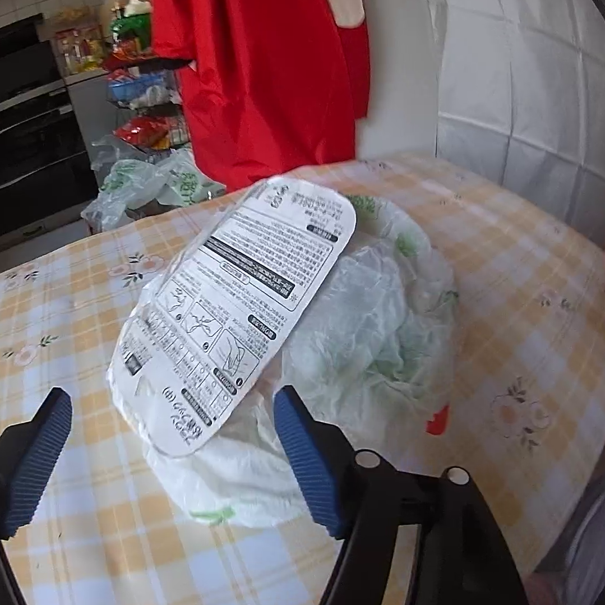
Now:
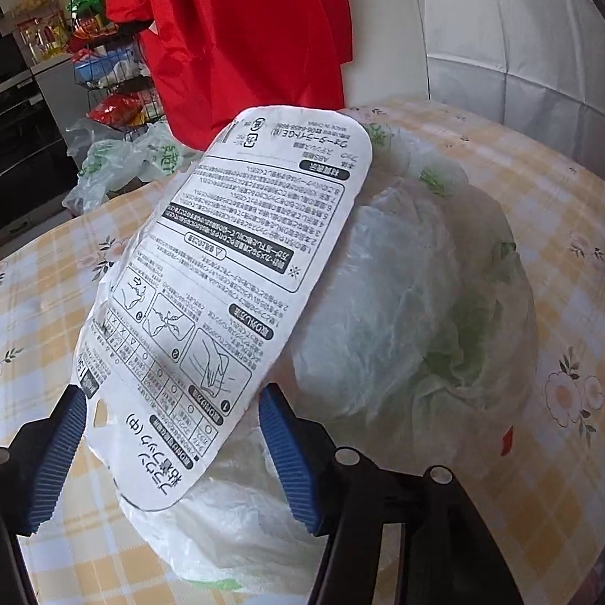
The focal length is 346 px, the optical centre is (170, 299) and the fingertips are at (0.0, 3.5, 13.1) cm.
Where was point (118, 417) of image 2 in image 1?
[156, 389]
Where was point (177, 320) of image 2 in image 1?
[209, 322]
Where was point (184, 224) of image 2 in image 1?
[220, 254]
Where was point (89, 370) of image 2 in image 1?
[133, 354]
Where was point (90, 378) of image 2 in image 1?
[134, 360]
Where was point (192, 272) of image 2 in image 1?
[223, 290]
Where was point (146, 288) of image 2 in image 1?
[186, 297]
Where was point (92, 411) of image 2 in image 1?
[134, 385]
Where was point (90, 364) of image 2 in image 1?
[135, 350]
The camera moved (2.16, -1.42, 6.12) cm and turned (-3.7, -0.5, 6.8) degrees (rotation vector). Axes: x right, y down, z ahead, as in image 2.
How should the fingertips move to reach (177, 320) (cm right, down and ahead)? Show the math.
Same point in image 1: (209, 322)
Lens distortion: small
Corrected for the turn = (209, 322) rotated by (3.7, 0.5, -6.8) degrees = (213, 295)
Parallax in x = 213 - 177 = 36 px
Pixels from centre = 213 - 170 = 43 px
Depth = (focal length * move right - pixels from centre * move ahead) / parallax = (346 * 2.16 - 43 * 6.12) / 36 = (747.36 - 263.16) / 36 = 484.2 / 36 = 13.4 cm
Right of the camera = (x - centre x) * depth / focal length = (177 - 170) * 13.4 / 346 = 0.3 cm
Down from the camera = (y - centre y) * depth / focal length = (320 - 299) * 13.4 / 346 = 0.8 cm
Offset = (right, down, depth) - fingertips = (0.3, 0.8, 13.4) - (0.0, 3.5, 13.1) = (0.3, -2.7, 0.3) cm
Between the fingers? no
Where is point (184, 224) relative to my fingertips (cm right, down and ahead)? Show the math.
Same point in image 1: (220, 254)
Lens distortion: small
Corrected for the turn = (220, 254) rotated by (3.7, 0.5, -6.8) degrees = (217, 225)
Parallax in x = 217 - 184 = 33 px
Pixels from centre = 217 - 170 = 47 px
Depth = (focal length * move right - pixels from centre * move ahead) / parallax = (346 * 2.16 - 47 * 6.12) / 33 = (747.36 - 287.64) / 33 = 459.72 / 33 = 13.9 cm
Right of the camera = (x - centre x) * depth / focal length = (184 - 170) * 13.9 / 346 = 0.6 cm
Down from the camera = (y - centre y) * depth / focal length = (224 - 299) * 13.9 / 346 = -3.0 cm
Offset = (right, down, depth) - fingertips = (0.6, -3.0, 13.9) - (0.0, 3.5, 13.1) = (0.6, -6.5, 0.8) cm
Between the fingers? no
